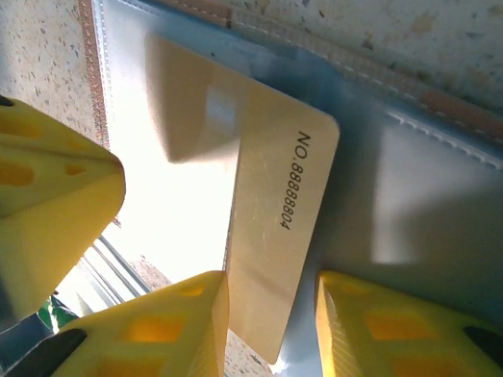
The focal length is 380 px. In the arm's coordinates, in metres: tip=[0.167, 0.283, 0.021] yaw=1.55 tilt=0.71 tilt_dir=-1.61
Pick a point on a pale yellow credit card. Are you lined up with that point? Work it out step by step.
Pale yellow credit card: pixel (213, 108)
Where the gripper would land if lowered vertically: (273, 287)
Error right in the picture ~ -0.017 m
Error up in the picture ~ 0.043 m
Picture right, in the arm's axes = (cos(yaw), sin(yaw)) = (cos(1.55), sin(1.55)) = (0.021, 1.000)
Picture up, in the arm's axes = (-sin(yaw), cos(yaw)) = (-1.000, 0.021)
Move = error right * picture right + error up * picture up = -0.017 * (0.021, 1.000) + 0.043 * (-1.000, 0.021) = (-0.043, -0.016) m
Goal = tip + move = (0.167, 0.283) + (-0.043, -0.016) = (0.124, 0.267) m
Length of the move = sqrt((-0.043)**2 + (-0.016)**2) = 0.046 m
Lined up (within 0.02 m)? 0.046 >= 0.02, so no
